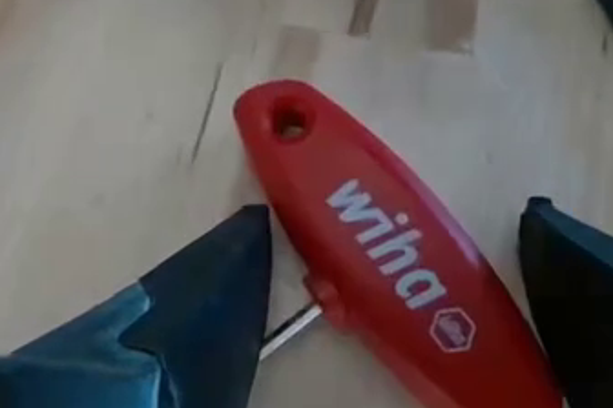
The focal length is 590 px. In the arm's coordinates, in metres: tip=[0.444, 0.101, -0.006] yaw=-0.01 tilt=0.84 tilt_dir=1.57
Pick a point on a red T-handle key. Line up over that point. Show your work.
Red T-handle key: at (402, 281)
Going straight down, the gripper lands at: (400, 229)
Offset right in the image ≈ -0.001 m
Offset up in the image ≈ -0.012 m
Image right, in the arm's axes = (cos(yaw), sin(yaw)) = (cos(-0.01), sin(-0.01)) = (1.000, -0.010)
Image up, in the arm's axes = (-sin(yaw), cos(yaw)) = (0.010, 1.000)
Move = offset right × image right + offset up × image up = -0.001 × (1.000, -0.010) + (-0.012) × (0.010, 1.000) = (-0.001, -0.012) m
New position = tip + move = (0.444, 0.101) + (-0.001, -0.012) = (0.443, 0.089) m
Distance to move = √((-0.001)² + (-0.012)²) = 0.012 m
Lined up already (within 0.02 m)? 0.012 < 0.02, so yes
